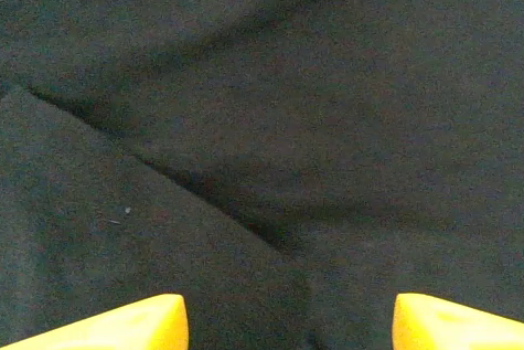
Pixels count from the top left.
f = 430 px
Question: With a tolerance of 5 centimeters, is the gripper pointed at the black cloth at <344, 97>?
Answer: yes

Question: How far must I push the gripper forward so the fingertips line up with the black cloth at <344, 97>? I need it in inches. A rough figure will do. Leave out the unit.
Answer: 3

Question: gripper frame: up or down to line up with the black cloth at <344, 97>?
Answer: up

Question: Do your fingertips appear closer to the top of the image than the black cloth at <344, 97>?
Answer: no

